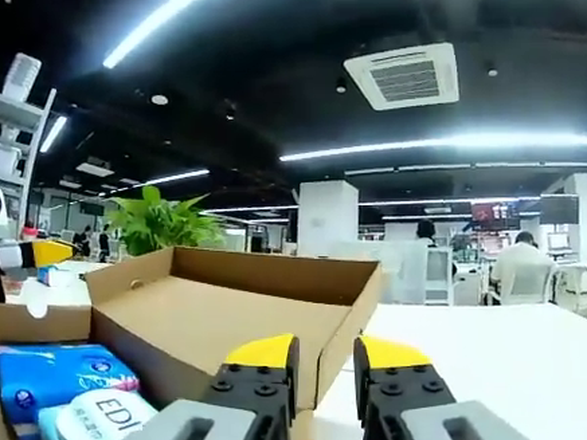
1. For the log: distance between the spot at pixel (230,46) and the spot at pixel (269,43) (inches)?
roughly 14.7 in
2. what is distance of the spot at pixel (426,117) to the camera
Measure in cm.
roughly 304.1 cm
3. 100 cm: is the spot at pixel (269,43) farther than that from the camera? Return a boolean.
true
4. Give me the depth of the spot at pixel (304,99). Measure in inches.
roughly 119.6 in
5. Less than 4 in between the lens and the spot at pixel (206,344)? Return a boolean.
false
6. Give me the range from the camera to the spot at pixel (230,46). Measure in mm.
roughly 2220 mm
